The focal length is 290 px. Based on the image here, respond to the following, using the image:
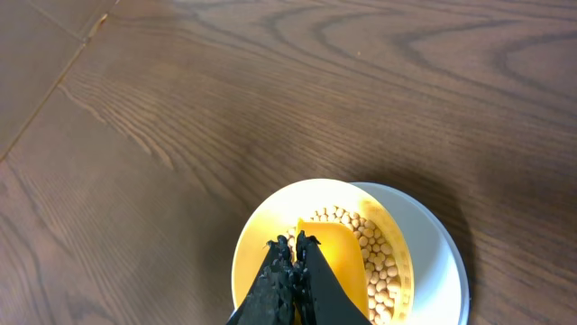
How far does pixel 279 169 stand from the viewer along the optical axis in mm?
320

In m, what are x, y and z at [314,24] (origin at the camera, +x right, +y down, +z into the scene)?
(0.037, -0.177, 0.380)

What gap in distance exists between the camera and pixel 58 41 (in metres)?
0.643

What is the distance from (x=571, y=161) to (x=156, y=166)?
0.437 metres

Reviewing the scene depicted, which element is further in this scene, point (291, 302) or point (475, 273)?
point (475, 273)

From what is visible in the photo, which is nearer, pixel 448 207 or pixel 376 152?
pixel 448 207

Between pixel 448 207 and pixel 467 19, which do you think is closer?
pixel 448 207

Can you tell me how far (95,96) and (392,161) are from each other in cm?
57.1

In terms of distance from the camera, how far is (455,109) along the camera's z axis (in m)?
0.262

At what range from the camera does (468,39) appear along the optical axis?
0.923 feet

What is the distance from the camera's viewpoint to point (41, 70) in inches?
25.15

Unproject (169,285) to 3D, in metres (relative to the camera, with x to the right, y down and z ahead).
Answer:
(-0.129, 0.139, 0.325)

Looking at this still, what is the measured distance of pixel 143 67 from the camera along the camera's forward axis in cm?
52.9

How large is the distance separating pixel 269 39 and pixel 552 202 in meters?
0.355

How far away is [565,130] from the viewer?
0.220 meters

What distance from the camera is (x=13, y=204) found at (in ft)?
1.789

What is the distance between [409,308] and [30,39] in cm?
82.4

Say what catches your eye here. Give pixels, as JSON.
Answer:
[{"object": "scoop", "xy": [338, 262]}]
